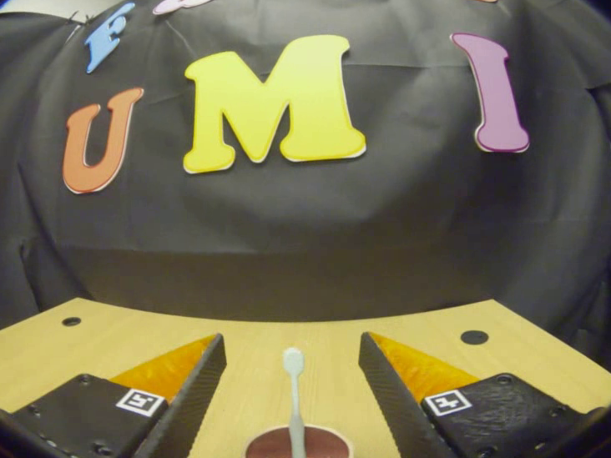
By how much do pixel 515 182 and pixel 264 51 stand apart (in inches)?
23.99

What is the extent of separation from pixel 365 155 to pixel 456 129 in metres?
0.191

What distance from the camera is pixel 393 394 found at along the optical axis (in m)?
0.085

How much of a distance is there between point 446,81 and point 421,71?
53 mm

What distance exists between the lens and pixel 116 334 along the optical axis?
397 millimetres

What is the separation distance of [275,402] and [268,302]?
0.816 ft

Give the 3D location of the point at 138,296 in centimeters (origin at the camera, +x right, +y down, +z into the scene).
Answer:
(-38.1, 17.9, 50.5)

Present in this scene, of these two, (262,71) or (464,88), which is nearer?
(464,88)

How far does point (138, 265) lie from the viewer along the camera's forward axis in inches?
19.08

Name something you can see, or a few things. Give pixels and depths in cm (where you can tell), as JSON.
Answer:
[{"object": "white toothbrush", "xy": [295, 408]}, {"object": "desktop", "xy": [261, 342], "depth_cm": 43.4}]

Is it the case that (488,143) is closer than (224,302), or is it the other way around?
(488,143)

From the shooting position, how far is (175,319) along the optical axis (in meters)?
0.502

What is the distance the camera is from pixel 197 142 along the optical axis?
470mm

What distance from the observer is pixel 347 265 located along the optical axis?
47.8 cm

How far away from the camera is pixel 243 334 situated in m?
0.458

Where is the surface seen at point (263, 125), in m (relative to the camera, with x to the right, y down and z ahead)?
(-0.078, -0.219, 0.459)

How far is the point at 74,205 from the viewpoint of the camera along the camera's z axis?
1.588 ft
